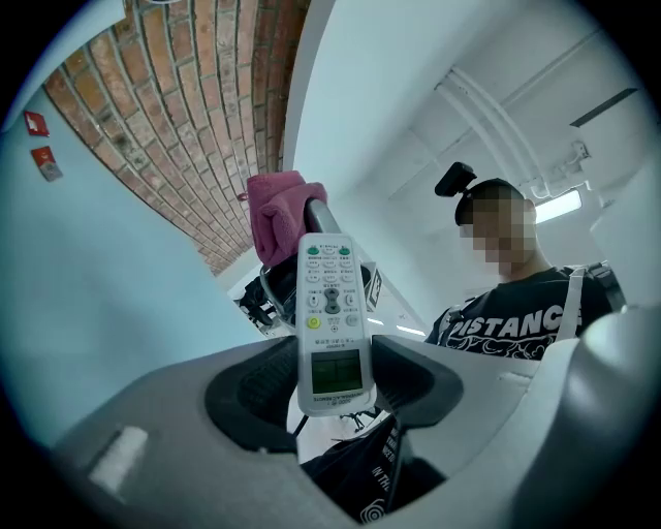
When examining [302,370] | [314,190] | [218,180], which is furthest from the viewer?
[218,180]

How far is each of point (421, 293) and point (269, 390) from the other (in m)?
2.767

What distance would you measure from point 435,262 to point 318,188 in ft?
9.541

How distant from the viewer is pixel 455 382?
0.043 metres

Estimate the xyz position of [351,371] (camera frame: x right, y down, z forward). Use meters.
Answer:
(0.013, 0.076, 0.093)

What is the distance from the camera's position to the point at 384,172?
221.7 centimetres

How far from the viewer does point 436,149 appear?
4.866 ft

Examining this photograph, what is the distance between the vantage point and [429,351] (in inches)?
2.80

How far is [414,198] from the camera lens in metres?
2.213

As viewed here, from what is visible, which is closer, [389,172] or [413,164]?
[413,164]

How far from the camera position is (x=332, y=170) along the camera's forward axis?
1.169m

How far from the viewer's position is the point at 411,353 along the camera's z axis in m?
0.072

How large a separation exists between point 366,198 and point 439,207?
114.0cm

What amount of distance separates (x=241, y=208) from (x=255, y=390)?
108.0cm

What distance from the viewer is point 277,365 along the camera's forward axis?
0.074 m

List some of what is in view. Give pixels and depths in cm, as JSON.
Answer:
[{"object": "cloth", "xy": [277, 212], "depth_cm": 11.4}, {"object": "white remote control", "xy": [331, 320], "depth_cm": 10.2}]

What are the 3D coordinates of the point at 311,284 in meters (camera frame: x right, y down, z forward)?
(-0.015, 0.017, 0.109)

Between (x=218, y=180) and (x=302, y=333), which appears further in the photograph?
(x=218, y=180)
